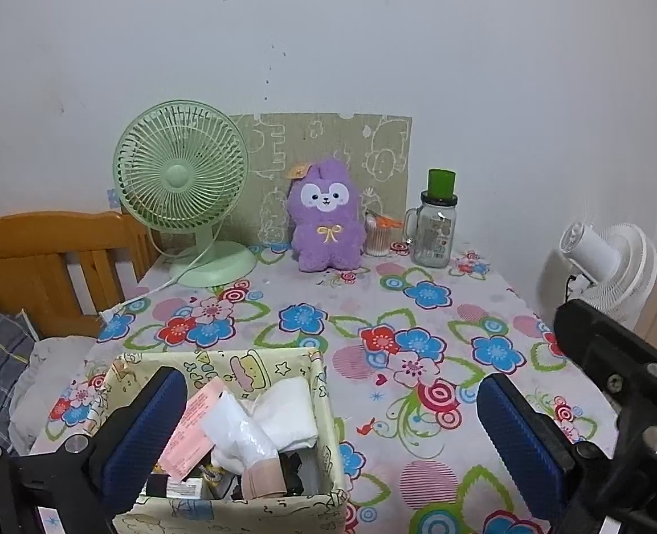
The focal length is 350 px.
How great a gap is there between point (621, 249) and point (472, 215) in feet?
1.381

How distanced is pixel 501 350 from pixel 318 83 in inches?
23.09

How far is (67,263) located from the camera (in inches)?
28.72

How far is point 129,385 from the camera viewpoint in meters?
0.282

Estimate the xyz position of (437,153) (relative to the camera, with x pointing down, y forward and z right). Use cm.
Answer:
(-25.0, 71.9, 23.9)

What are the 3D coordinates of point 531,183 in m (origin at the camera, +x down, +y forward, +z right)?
(-0.210, 0.760, 0.512)

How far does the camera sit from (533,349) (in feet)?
1.435

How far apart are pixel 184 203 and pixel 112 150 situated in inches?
13.32

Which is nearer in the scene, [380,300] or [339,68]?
[380,300]

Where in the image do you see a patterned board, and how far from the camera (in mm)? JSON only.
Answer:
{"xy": [372, 151], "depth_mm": 711}

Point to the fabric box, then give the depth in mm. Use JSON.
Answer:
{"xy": [235, 516], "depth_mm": 170}

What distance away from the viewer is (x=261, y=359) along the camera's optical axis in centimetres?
30.3

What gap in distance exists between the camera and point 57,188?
2.139ft

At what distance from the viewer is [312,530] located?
0.194m

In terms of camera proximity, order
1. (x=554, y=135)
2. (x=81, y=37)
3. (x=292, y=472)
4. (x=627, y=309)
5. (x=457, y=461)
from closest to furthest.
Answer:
1. (x=292, y=472)
2. (x=457, y=461)
3. (x=81, y=37)
4. (x=627, y=309)
5. (x=554, y=135)

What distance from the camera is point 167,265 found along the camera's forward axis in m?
0.677

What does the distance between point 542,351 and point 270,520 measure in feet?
1.425

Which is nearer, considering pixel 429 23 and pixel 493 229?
pixel 429 23

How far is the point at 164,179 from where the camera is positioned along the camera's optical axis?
468 mm
